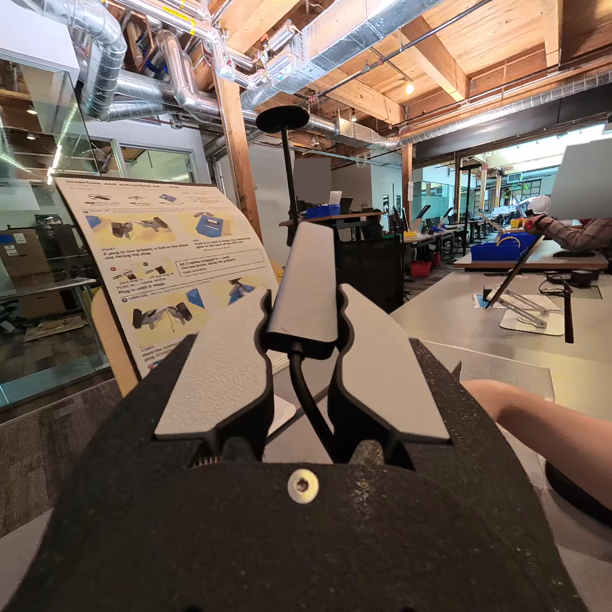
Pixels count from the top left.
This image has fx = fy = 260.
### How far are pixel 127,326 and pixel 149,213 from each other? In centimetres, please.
roughly 20.4cm

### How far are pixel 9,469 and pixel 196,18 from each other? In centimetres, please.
roughly 368.1cm

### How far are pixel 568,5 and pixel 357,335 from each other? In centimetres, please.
roughly 600.6cm

